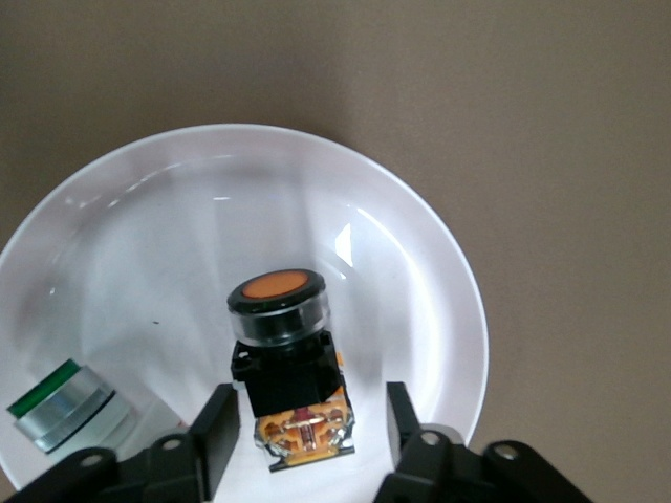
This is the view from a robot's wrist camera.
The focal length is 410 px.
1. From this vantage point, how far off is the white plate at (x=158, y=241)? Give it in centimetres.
~14.8 cm.
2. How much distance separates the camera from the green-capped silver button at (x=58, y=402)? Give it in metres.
~0.131 m.
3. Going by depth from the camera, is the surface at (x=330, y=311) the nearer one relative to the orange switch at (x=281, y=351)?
No.
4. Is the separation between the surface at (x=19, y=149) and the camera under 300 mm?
Yes.
